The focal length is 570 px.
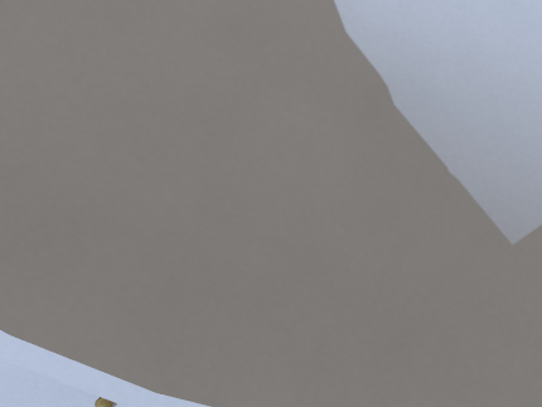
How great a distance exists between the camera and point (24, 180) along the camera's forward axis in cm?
6.2

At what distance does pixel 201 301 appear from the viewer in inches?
2.59

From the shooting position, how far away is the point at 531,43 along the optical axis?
0.301ft

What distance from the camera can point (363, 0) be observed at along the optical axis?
0.307 ft

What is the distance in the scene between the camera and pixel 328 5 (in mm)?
92

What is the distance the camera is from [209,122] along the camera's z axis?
3.19 inches

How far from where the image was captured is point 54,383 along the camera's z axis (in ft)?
0.460
